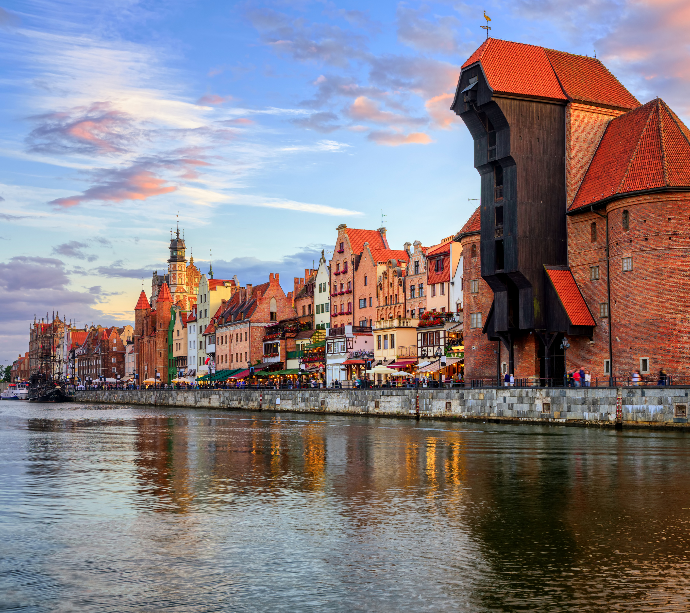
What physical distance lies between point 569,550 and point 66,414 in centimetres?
7182

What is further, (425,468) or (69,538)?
(425,468)

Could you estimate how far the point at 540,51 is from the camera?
181ft

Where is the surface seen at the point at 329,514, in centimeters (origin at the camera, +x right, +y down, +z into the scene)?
(-35, 463, 1771)

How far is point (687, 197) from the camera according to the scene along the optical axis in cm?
4447

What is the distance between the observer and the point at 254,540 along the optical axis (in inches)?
598

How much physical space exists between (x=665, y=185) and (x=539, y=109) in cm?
1128

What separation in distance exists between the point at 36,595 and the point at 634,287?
4022cm

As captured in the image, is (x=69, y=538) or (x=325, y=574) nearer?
(x=325, y=574)

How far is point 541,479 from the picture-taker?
76.1ft

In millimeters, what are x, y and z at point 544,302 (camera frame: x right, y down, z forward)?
(12756, -243, 51103)

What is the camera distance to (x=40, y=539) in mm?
15384

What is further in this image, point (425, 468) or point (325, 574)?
point (425, 468)

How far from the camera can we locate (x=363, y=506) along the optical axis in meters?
18.8

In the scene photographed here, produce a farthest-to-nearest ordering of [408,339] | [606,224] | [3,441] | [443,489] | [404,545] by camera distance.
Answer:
[408,339] → [606,224] → [3,441] → [443,489] → [404,545]

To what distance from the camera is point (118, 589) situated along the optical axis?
38.9 ft

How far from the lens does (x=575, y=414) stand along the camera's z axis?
43.7 m

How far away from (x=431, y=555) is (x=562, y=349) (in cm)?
4033

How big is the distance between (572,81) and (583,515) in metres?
43.1

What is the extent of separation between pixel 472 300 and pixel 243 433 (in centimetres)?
2215

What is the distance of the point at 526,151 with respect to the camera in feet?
169

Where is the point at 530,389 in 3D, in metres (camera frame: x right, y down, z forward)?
(10.87, 4.85, 46.81)

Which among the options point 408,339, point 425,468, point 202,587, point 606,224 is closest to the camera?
point 202,587
